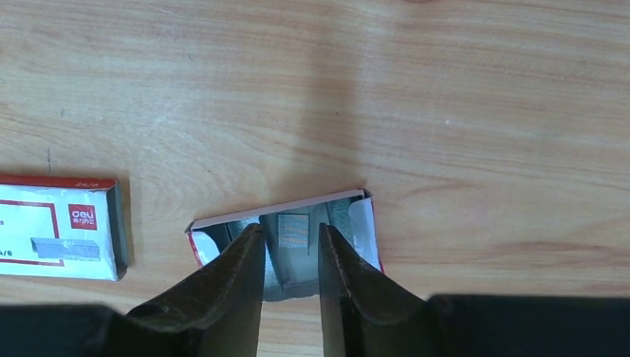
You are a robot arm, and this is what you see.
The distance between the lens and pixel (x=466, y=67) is 14.1 cm.
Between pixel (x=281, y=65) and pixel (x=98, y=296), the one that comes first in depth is pixel (x=281, y=65).
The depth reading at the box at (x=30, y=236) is 14.6 cm.
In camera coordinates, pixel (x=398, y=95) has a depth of 14.4 cm.
